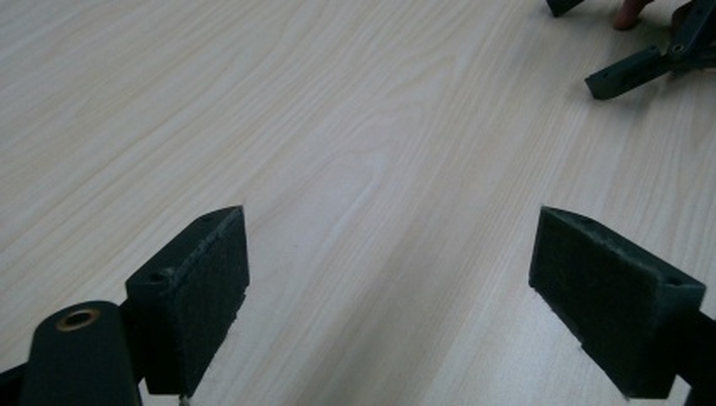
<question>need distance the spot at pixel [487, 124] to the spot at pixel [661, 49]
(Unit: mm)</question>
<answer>170 mm</answer>
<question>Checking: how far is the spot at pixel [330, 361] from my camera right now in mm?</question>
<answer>171 mm</answer>
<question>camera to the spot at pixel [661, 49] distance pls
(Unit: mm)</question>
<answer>285 mm</answer>
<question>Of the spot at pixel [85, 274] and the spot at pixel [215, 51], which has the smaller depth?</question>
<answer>the spot at pixel [85, 274]</answer>
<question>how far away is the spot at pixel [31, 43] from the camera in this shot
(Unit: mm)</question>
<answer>279 mm</answer>
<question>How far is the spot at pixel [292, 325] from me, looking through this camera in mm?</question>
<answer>178 mm</answer>
